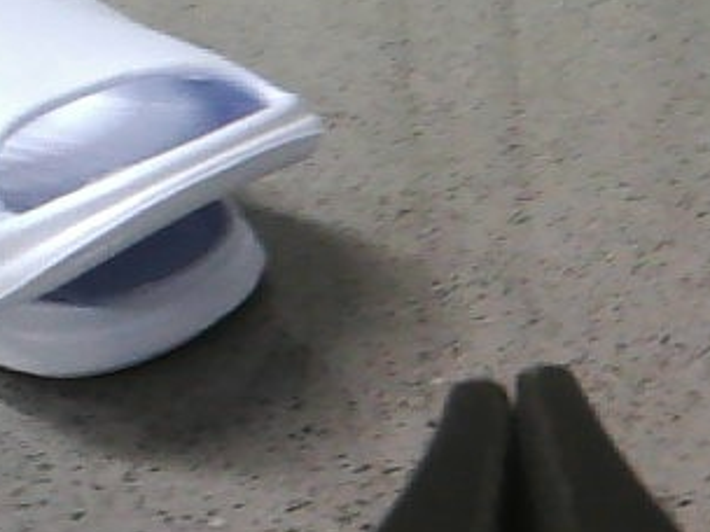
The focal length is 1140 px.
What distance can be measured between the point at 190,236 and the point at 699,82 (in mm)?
206

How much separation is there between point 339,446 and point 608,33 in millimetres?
252

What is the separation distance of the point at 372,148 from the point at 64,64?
0.145m

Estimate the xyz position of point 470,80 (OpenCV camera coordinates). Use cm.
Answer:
(4.6, -7.5, 45.5)

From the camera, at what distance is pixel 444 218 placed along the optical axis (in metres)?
0.374

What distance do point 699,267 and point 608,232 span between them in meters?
0.034

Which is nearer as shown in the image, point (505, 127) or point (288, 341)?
point (288, 341)

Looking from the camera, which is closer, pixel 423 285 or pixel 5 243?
pixel 5 243

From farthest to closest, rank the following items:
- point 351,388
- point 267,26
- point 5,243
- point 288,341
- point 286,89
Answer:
1. point 267,26
2. point 286,89
3. point 288,341
4. point 351,388
5. point 5,243

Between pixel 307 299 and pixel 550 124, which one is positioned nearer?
pixel 307 299

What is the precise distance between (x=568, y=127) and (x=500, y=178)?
0.137ft

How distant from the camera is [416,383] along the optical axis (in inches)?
12.19

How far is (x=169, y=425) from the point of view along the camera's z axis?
1.032ft

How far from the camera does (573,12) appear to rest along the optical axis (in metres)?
0.492

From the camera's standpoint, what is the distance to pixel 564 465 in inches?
3.66

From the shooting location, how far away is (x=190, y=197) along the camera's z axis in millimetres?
278

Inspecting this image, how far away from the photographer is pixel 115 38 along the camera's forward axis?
318mm

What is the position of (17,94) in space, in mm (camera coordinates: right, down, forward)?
(-81, -42, 291)

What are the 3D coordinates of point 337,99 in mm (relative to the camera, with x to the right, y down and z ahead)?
(-7, -67, 460)

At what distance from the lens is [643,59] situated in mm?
445

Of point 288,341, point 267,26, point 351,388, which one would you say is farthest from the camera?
point 267,26

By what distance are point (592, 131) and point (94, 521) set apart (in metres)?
0.213

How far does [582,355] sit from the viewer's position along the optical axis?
1.006 feet
